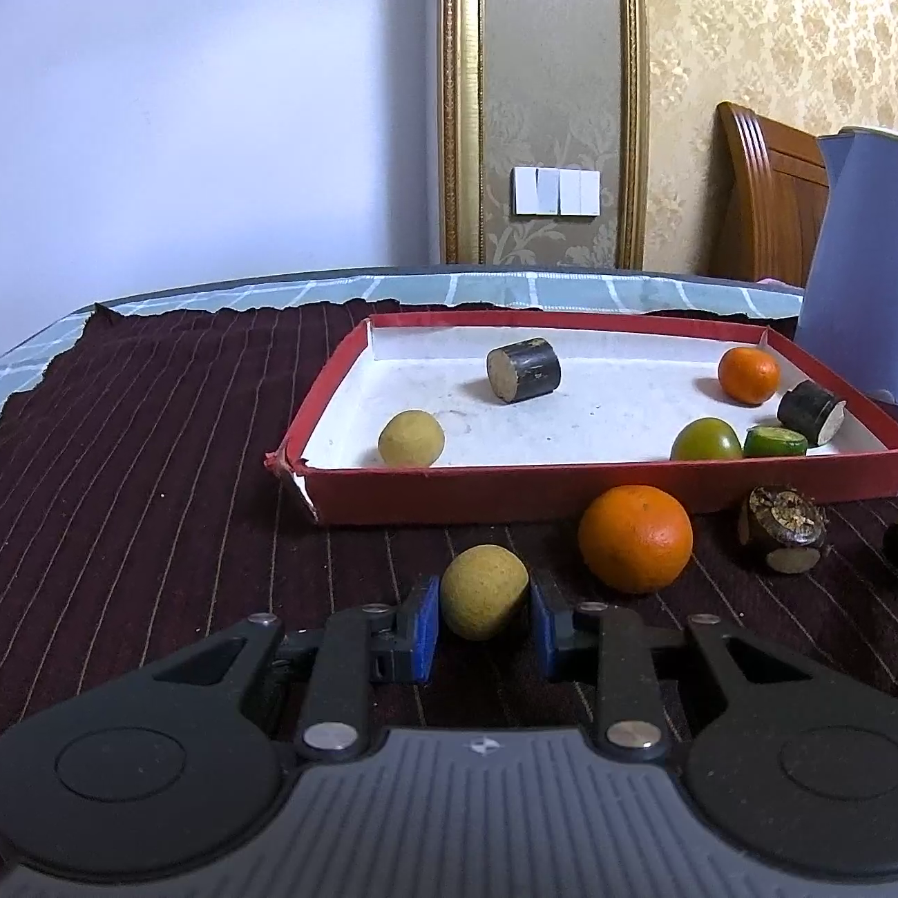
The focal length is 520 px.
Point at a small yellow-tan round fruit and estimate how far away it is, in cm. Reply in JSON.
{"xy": [483, 591], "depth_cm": 14.0}
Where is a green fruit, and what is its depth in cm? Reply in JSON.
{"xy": [707, 439], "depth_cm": 21.9}
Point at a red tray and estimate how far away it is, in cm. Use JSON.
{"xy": [599, 484], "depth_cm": 19.9}
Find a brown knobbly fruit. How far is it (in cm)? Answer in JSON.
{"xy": [784, 529], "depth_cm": 18.3}
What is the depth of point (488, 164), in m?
0.793
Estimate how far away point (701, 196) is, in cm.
97.8
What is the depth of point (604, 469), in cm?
19.3
